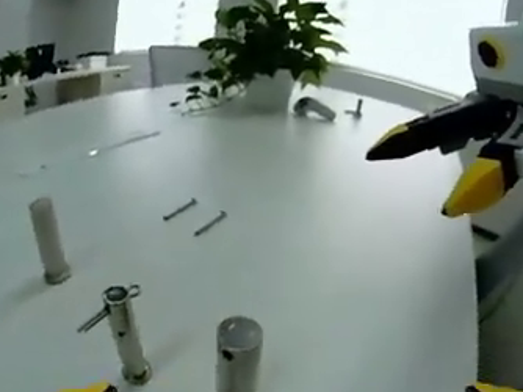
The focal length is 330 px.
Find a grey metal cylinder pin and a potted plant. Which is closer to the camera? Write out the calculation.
Grey metal cylinder pin: at (240, 333), depth ≈ 13.2 cm
Potted plant: at (268, 49), depth ≈ 80.9 cm
Compare the depths: 13.2 < 80.9
Closer: grey metal cylinder pin
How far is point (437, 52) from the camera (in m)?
1.931
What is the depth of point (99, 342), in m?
0.184
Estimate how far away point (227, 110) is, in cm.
84.4
